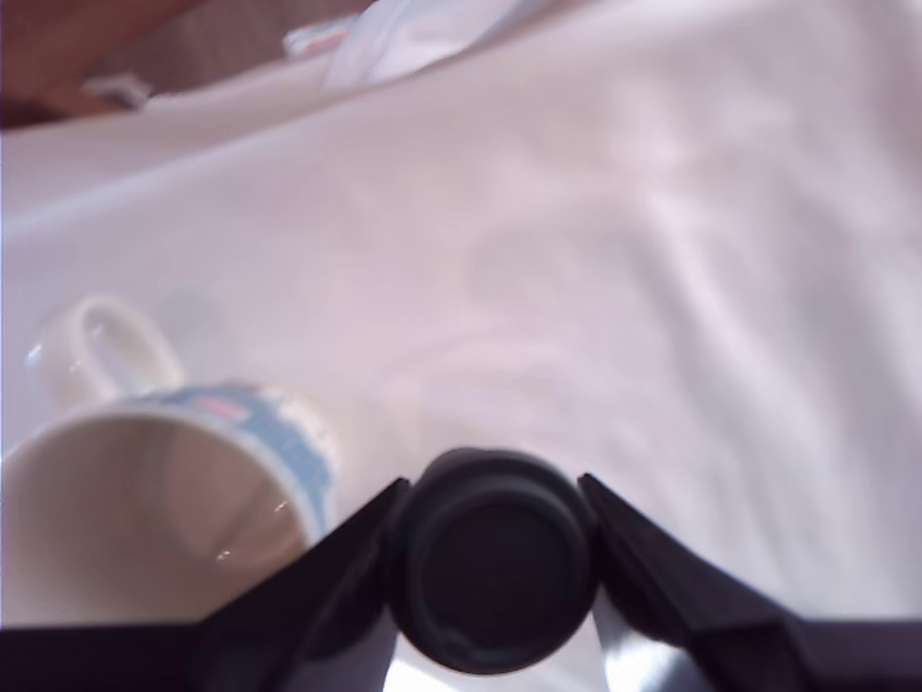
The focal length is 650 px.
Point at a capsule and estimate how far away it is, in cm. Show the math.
Pixel: (496, 558)
Endpoints: (386, 562), (595, 562)
Size in the image = 595 - 386 = 209 px
True size ≈ 3.2 cm
Distance = focal length × true size / size in the image = 650 × 3.2 / 209 = 10.0 cm
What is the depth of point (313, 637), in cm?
7.9
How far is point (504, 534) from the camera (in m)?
0.098
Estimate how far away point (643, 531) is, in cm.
10.3
